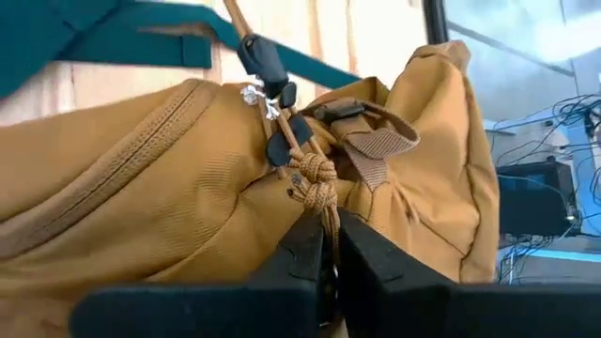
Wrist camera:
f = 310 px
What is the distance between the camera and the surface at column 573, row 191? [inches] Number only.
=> 76.4
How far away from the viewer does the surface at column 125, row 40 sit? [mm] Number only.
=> 221
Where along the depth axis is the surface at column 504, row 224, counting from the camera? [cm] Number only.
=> 210.0
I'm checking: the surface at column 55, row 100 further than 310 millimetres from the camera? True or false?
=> False
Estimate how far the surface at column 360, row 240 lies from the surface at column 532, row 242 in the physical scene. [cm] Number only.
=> 266.4
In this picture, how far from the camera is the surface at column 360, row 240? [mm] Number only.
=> 77
